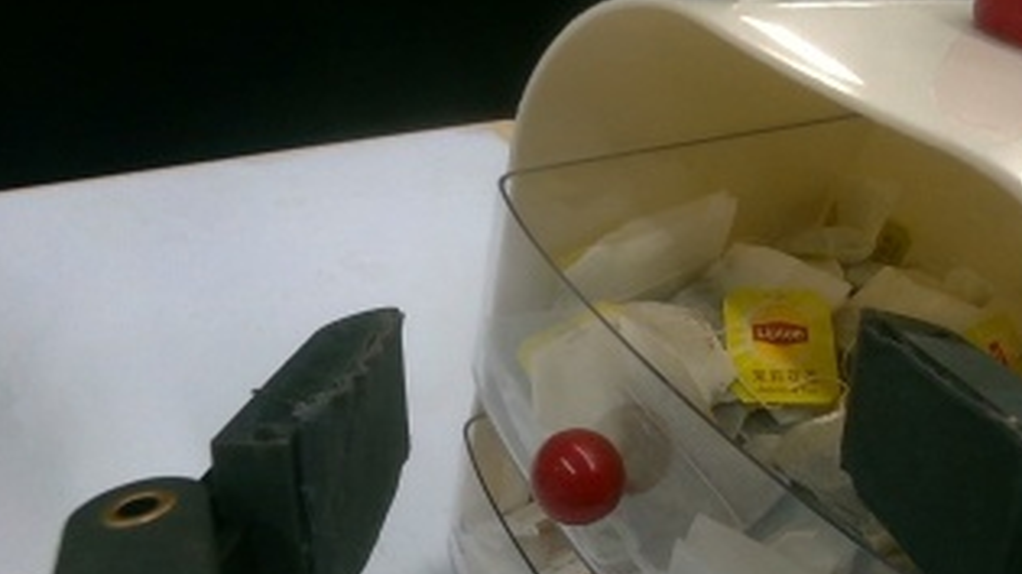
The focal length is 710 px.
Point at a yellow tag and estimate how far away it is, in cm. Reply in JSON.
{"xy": [783, 348], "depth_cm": 17.1}
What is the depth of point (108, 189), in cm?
39.0
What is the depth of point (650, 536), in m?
0.136
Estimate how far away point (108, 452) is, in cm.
26.4
